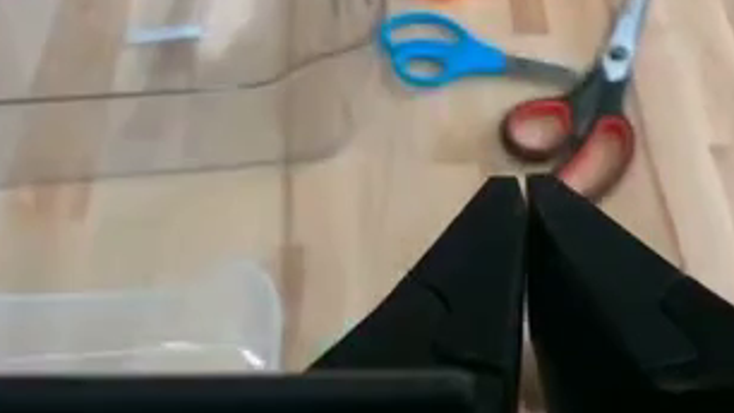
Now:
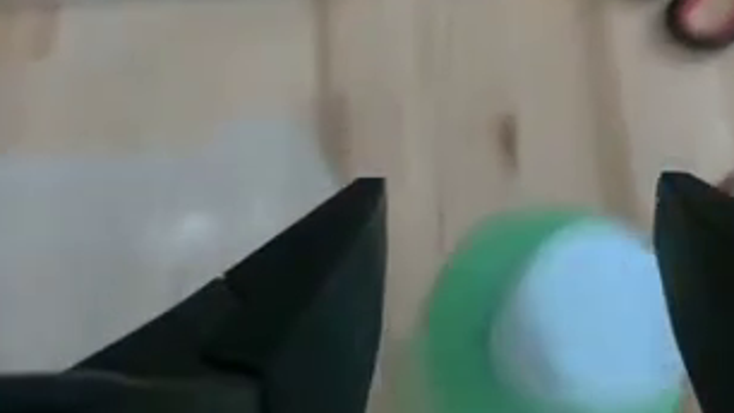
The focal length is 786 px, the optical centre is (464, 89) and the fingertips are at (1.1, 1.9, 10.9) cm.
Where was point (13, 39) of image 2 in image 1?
[58, 204]
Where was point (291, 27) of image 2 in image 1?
[265, 192]
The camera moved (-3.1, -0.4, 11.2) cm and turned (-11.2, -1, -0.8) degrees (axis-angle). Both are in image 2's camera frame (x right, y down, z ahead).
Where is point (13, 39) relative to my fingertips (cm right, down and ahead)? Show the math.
Match in image 1: (58, 204)
Lens distortion: small
Without the rotation = (58, 204) rotated by (11.2, 1, 0.8) degrees = (78, 44)
Shift in x = 78 - 13 = 65 px
Pixels from centre = 78 - 464 = -386 px
Depth = (focal length × move right - pixels from centre × move ahead) / shift = (786 × (-3.1) - (-386) × 11.2) / 65 = (-2436.6 - (-4323.2)) / 65 = 1886.6 / 65 = 29.0 cm
Right of the camera ≈ -16.9 cm
Down from the camera ≈ -1.9 cm
Offset = (right, down, depth) - fingertips = (-16.9, -1.9, 29.0) - (1.1, 1.9, 10.9) = (-18.0, -3.8, 18.1) cm
Between the fingers? no
